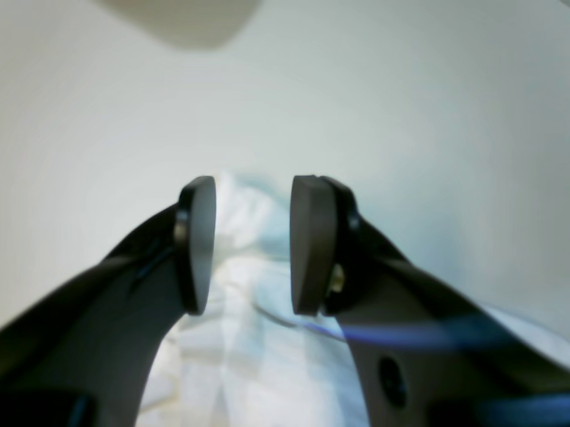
Could you work out the distance between the point at (483,82) and the point at (557,147)?
1: 9.1 cm 2: 4.1 cm 3: 6.1 cm 4: 2.7 cm
1
The point at (249,213) and the point at (513,182): which of them is farther from the lens?
1: the point at (249,213) 2: the point at (513,182)
2
Estimate the true distance between the point at (513,182) and the point at (407,348).
1: 28.5 cm 2: 16.9 cm
1
How much extra distance from the camera does the point at (249,145) have compared with the point at (203,347)?
1: 10.6 cm 2: 3.4 cm 3: 6.0 cm
3
